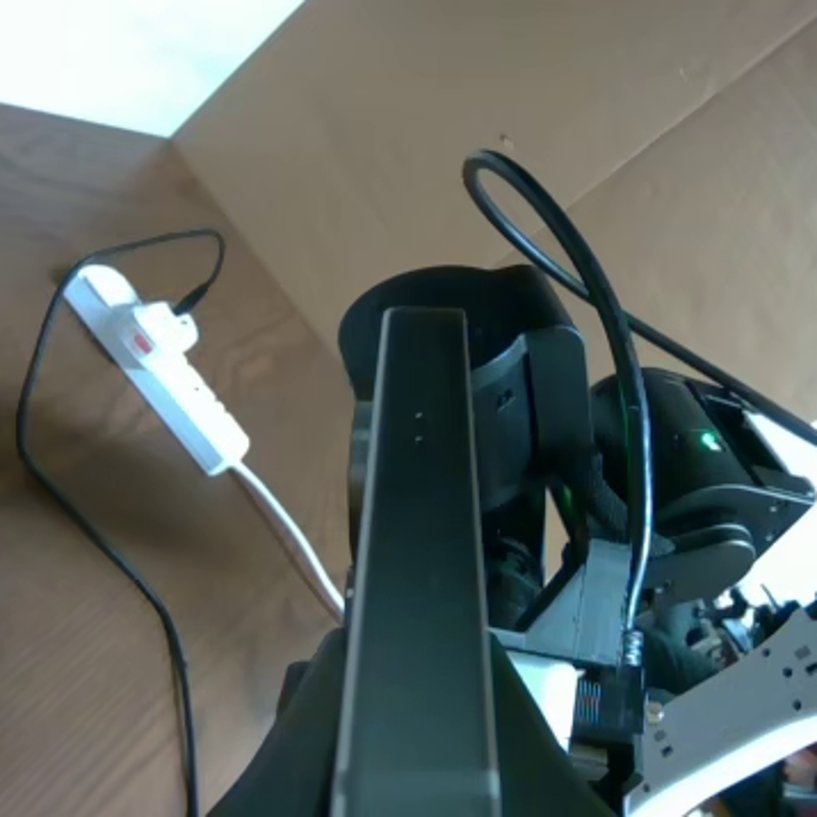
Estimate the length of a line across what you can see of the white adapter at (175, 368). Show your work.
Physical size ≈ 20.7 cm
Edges: (91, 265), (245, 454)
Size in the image = √((245 − 91)² + (454 − 265)²) = 244 px
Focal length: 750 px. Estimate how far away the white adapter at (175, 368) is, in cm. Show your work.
Distance = focal length × physical size ÷ size in the image = 750 × 20.7 ÷ 244 = 63.6 cm
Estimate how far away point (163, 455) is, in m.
0.61
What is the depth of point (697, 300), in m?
0.93
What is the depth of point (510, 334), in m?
0.22
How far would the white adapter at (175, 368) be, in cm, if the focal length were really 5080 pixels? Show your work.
Distance = focal length × physical size ÷ size in the image = 5080 × 20.7 ÷ 244 = 431.0 cm
